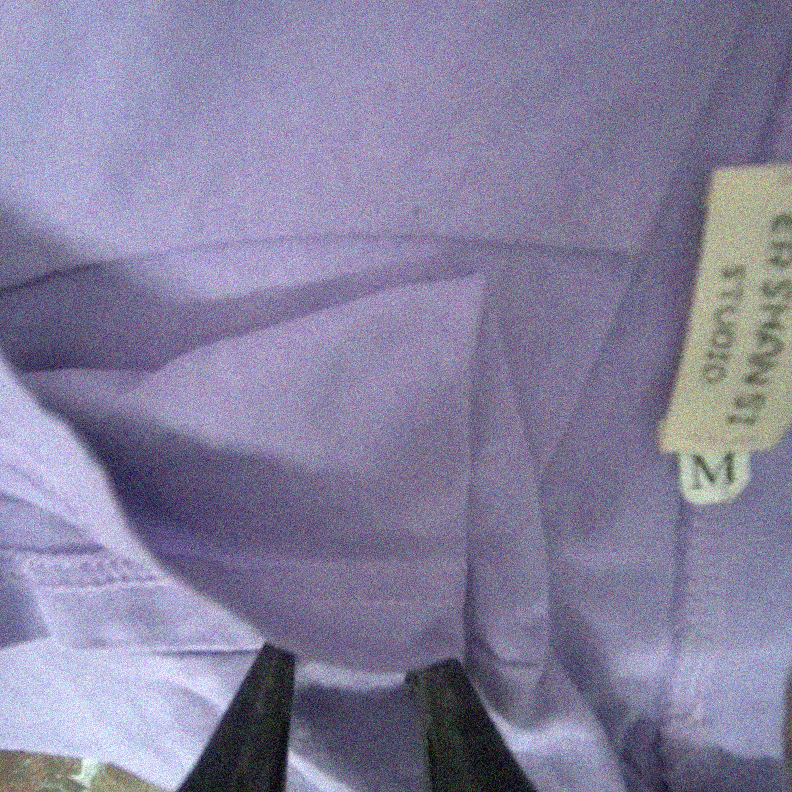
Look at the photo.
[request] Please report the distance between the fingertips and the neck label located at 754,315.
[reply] 3.6 in
